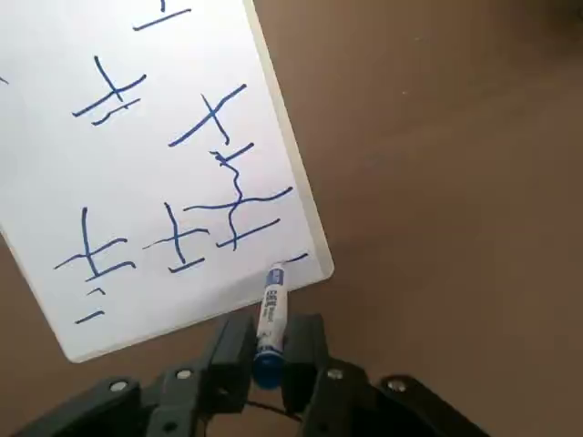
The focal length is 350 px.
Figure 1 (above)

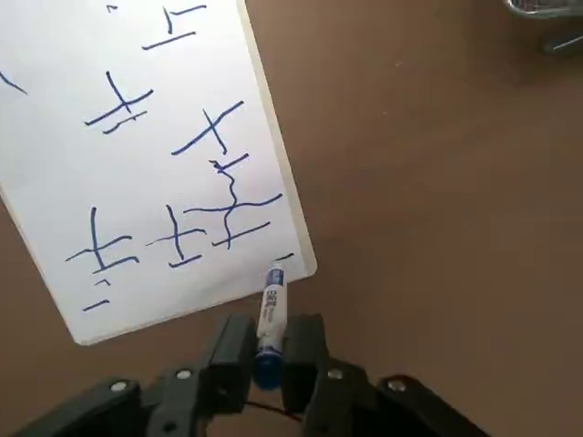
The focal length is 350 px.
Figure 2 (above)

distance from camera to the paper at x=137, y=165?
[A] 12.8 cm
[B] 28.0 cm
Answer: B
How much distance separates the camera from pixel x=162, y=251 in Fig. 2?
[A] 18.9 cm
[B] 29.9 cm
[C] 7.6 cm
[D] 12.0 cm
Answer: B
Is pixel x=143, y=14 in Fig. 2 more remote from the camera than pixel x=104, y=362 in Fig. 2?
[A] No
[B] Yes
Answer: A
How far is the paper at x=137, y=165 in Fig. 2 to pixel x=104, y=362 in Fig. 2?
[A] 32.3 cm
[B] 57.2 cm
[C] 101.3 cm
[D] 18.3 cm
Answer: D
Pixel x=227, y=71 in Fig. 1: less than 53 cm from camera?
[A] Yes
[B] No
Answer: A
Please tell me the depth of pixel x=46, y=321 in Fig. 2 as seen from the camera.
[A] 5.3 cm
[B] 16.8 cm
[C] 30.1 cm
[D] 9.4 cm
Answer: C
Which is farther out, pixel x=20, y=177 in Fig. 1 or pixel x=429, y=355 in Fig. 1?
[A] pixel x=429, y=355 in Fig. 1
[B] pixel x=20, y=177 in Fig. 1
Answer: A
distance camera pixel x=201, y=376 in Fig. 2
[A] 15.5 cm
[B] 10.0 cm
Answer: B
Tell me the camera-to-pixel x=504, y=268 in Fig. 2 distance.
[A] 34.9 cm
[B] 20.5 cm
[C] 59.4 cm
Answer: A
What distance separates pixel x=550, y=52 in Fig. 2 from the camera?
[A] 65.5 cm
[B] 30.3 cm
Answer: B
